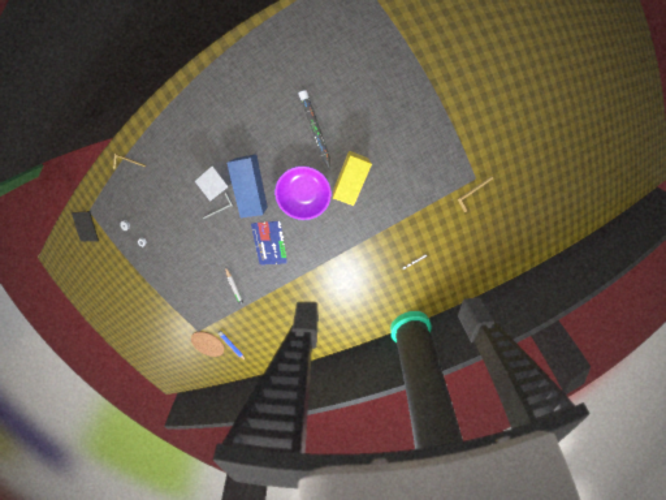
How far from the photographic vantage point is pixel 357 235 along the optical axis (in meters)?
0.484

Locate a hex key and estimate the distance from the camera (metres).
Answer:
[472, 192], 0.434 metres

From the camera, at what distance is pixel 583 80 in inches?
12.17

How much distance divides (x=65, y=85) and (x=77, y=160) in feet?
4.042

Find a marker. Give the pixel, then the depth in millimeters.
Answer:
(315, 128), 384 millimeters

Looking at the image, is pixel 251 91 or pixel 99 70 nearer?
pixel 251 91

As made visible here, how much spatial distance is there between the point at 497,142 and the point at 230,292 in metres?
0.584

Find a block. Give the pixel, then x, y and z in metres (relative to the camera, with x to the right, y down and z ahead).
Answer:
(351, 177), at (0.027, -0.103, 0.389)

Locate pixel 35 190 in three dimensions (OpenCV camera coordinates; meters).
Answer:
(-2.357, -0.469, 1.272)

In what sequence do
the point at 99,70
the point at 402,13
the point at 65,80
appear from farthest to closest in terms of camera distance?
1. the point at 99,70
2. the point at 65,80
3. the point at 402,13

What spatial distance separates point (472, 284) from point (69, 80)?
44.67 inches

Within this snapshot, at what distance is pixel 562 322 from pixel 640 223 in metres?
2.008

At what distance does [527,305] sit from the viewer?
503 millimetres

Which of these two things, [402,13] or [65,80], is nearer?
[402,13]

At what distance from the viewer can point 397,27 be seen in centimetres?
31.4

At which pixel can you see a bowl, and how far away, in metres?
(302, 193), 0.444 metres

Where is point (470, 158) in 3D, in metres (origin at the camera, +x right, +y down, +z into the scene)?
(0.229, -0.153, 0.410)

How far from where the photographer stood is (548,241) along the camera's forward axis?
483 mm

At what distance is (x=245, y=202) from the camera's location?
1.376 ft

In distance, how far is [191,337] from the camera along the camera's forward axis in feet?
2.056

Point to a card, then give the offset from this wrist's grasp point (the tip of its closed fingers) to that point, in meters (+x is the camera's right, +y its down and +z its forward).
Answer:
(269, 242), offset (-0.142, -0.041, 0.365)

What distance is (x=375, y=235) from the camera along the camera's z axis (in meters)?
0.484
